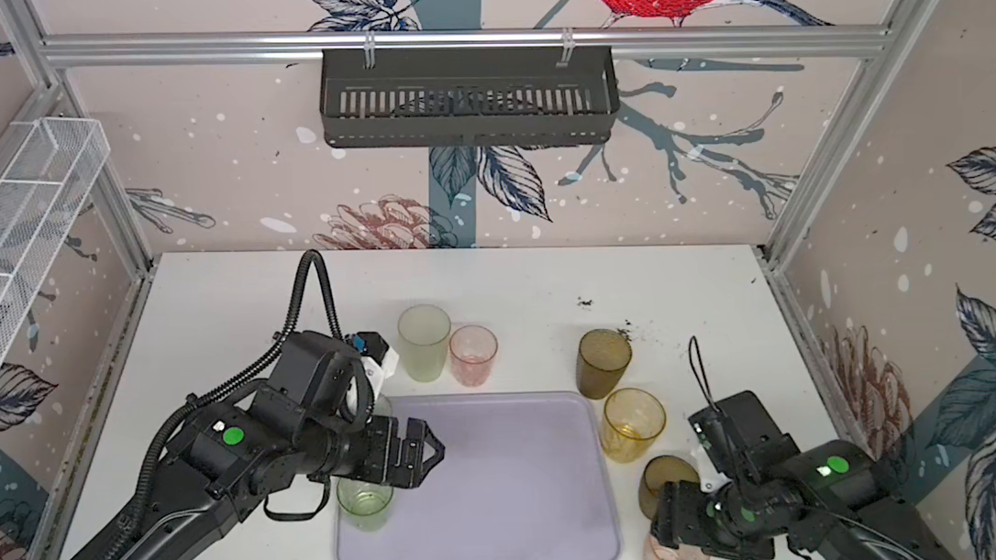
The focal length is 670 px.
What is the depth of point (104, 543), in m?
0.453
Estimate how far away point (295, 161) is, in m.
1.121
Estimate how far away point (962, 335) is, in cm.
81.9
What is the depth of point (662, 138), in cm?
109.3
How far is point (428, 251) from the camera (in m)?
1.263
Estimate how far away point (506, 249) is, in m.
1.256
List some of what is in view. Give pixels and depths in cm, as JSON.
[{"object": "pink glass near green glasses", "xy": [472, 348], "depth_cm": 105.6}, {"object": "bright green faceted glass", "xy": [368, 504], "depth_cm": 91.4}, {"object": "tall pale green dimpled glass", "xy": [423, 330], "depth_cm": 98.6}, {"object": "yellow amber glass", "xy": [633, 418], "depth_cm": 98.1}, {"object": "black hanging wire basket", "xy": [370, 98], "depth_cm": 95.2}, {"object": "lilac plastic tray", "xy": [512, 481], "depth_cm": 94.3}]
